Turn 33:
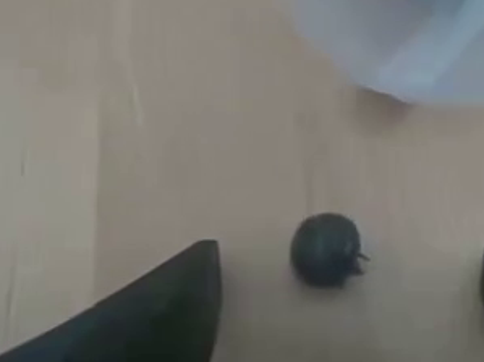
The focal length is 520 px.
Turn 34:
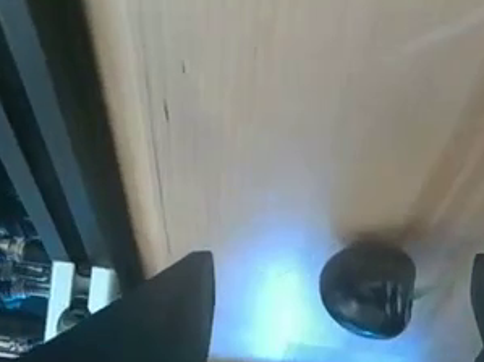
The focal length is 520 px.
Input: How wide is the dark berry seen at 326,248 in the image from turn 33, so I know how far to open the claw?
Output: 1.5 centimeters
